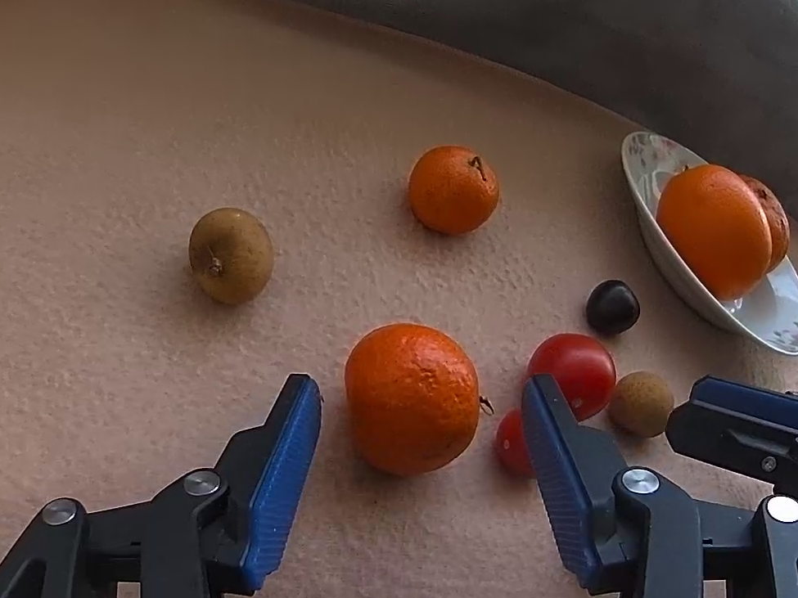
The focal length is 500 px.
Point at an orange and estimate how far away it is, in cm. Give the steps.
Pixel: (411, 382)
Opposite edges: (348, 407), (478, 389)
Size in the image = √((478 - 348)² + (407 - 389)²) = 131 px
Real size ≈ 3.3 cm
Depth = focal length × real size / size in the image = 500 × 3.3 / 131 = 12.6 cm
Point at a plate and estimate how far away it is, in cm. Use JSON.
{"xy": [774, 316], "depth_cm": 27.0}
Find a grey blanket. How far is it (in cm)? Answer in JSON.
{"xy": [719, 24], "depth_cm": 27.7}
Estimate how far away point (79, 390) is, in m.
0.107
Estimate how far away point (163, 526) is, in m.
0.062
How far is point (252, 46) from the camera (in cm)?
23.5
